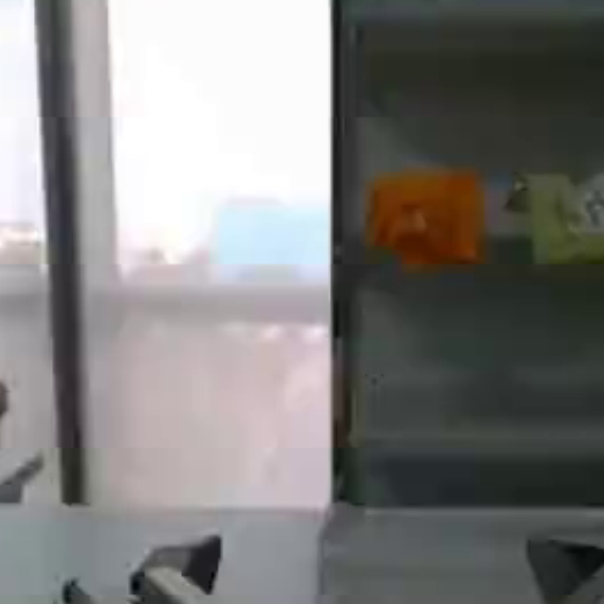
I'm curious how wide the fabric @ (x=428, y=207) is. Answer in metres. 0.179 metres.
